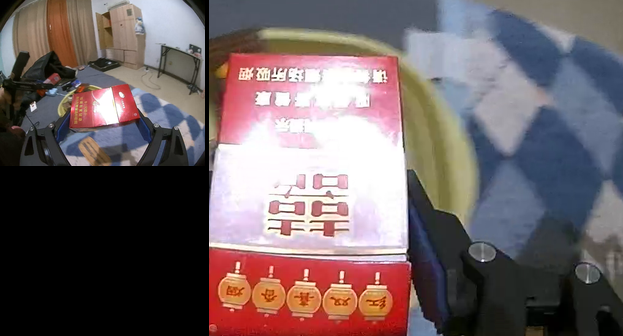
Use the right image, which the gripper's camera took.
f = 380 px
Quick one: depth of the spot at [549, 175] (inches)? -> approximately 15.0 in
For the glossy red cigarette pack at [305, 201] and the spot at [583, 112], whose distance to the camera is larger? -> the spot at [583, 112]
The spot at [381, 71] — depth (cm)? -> approximately 12.1 cm
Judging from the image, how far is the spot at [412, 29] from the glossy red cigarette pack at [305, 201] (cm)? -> approximately 34.7 cm
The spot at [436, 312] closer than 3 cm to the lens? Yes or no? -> no
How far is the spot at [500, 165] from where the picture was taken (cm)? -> approximately 36.7 cm
